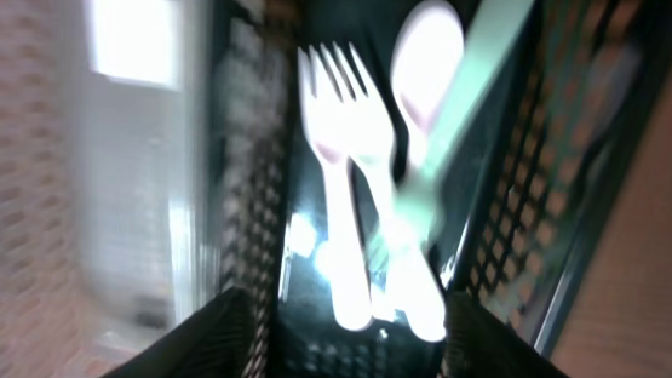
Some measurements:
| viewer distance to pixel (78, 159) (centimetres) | 23 |
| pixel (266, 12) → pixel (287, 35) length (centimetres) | 3 |
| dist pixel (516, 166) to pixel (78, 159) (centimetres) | 23 |
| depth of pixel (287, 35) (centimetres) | 17 |
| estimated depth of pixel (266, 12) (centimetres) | 14 |
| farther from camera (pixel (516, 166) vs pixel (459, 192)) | pixel (459, 192) |
